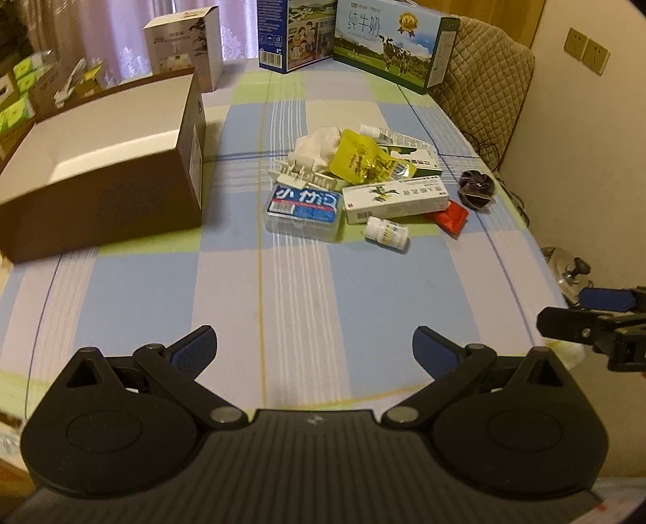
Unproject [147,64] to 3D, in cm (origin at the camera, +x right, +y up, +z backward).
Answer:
(-90.9, 102.9, -119.8)

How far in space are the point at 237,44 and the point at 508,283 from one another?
62.17 inches

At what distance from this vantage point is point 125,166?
9.20 inches

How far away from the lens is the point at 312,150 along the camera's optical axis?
0.388 m

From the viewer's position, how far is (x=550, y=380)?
0.212 feet

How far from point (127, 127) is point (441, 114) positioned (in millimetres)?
594

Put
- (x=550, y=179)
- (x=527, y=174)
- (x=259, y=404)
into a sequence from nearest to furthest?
(x=259, y=404) < (x=550, y=179) < (x=527, y=174)

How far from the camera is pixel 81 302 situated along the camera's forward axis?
260 mm

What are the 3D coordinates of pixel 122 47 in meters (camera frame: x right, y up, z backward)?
(-1.029, 1.104, -1.058)

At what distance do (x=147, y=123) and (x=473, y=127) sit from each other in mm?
896

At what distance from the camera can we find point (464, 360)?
8.1 centimetres

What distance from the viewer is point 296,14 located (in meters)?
0.483

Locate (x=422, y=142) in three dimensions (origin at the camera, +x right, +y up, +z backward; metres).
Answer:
(0.174, 0.185, -0.448)

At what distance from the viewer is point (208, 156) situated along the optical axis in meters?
0.407

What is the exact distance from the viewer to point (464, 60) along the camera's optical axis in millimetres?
630

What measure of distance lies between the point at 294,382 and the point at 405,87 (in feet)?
2.086

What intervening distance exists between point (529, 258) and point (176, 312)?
1.405 ft

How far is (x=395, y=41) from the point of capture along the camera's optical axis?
51.6cm

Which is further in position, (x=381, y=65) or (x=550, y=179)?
(x=550, y=179)

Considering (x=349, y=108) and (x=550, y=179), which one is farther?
(x=550, y=179)

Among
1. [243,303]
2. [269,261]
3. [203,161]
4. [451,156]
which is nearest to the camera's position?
[243,303]

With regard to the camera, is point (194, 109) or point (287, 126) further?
point (287, 126)

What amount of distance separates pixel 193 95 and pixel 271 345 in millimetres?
316
